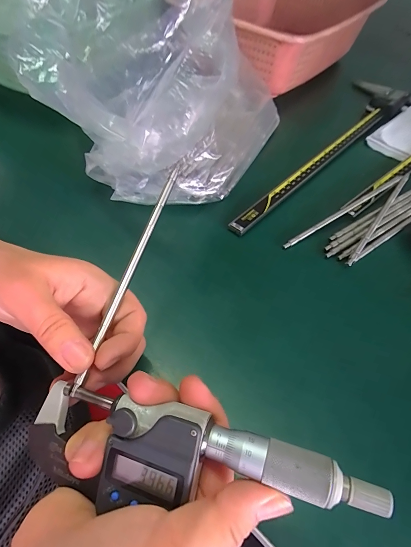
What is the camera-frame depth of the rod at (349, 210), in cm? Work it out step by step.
Edges: (283, 247), (404, 176)
True size across the view ≈ 13.6 cm
Apparent size = √((404 - 283)² + (247 - 176)²) = 140 px
Focal length ≈ 310 px
Distance = focal length · true size / apparent size = 310 · 13.6 / 140 = 30.1 cm
